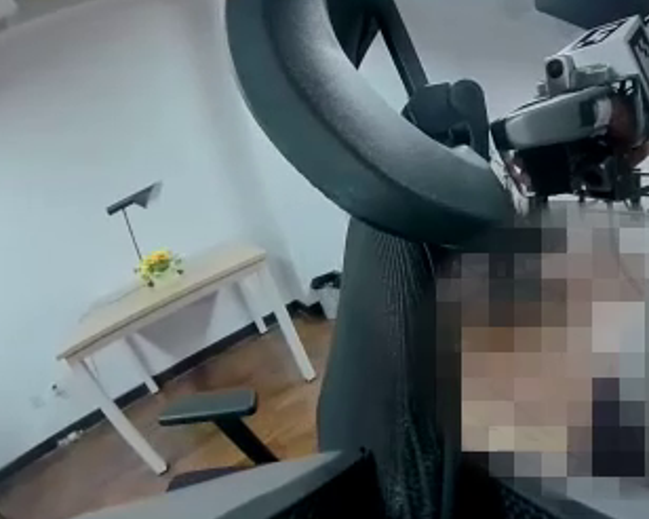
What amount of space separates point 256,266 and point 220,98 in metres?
1.420

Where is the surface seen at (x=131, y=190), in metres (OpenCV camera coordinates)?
(-1.235, -0.447, 2.000)

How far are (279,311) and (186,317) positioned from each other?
101.7 centimetres

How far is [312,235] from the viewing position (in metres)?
2.342

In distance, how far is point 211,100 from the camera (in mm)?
2146

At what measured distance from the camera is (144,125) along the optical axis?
1.980 m

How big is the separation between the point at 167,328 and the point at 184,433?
0.790 meters

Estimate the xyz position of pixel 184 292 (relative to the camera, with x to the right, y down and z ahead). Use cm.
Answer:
(-57.5, 12.3, 130.9)

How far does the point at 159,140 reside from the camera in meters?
2.037

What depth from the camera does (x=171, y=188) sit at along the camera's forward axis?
6.938 feet

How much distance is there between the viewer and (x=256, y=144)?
6.864ft

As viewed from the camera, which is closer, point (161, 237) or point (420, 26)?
point (161, 237)

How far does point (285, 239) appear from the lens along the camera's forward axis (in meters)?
2.255

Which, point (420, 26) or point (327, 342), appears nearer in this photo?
point (327, 342)

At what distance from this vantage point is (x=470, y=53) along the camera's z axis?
10.101 feet

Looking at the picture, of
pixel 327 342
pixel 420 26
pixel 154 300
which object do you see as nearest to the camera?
pixel 154 300

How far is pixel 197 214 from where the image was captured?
2208 mm

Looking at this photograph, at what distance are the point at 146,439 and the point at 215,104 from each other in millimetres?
2129

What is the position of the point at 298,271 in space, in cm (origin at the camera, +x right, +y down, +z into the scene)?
(-18.9, 8.1, 232.0)

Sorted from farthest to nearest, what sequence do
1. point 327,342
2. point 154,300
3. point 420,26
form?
point 420,26 → point 327,342 → point 154,300

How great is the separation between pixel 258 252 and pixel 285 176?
2.948 feet

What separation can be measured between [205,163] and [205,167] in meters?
0.028
